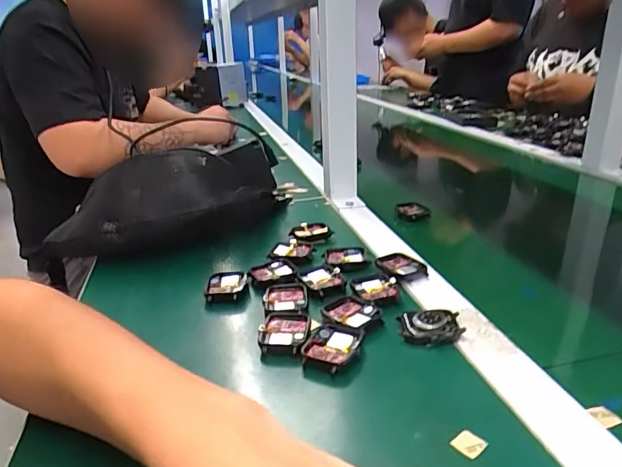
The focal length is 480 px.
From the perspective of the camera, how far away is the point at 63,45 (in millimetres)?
855

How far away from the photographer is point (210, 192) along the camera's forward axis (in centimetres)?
53.4

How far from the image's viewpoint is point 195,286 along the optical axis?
0.44 metres

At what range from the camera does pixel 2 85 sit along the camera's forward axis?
33.65 inches

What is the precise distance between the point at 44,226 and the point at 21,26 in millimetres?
373

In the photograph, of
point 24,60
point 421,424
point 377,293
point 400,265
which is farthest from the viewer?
point 24,60

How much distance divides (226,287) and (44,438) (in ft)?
0.63

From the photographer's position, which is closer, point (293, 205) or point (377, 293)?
point (377, 293)

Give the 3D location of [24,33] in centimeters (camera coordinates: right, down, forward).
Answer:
(-49.8, -34.6, 83.0)

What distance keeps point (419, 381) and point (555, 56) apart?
127.5 centimetres

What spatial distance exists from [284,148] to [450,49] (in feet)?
2.59

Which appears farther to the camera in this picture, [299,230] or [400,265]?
[299,230]

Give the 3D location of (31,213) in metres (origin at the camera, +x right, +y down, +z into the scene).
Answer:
(-0.558, -0.040, 0.955)

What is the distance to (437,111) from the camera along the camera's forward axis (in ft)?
4.76

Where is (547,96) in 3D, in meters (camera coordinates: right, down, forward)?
(0.610, -0.352, 1.235)

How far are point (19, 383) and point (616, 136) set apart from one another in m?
0.83

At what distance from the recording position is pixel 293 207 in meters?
0.67

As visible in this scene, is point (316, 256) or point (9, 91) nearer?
point (316, 256)

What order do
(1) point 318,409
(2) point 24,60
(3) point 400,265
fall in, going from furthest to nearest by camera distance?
(2) point 24,60 > (3) point 400,265 > (1) point 318,409

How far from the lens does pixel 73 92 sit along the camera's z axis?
818 mm

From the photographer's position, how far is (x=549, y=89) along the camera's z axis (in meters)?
1.21

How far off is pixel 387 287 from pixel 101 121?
0.62 metres

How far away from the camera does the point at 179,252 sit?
51.2 cm
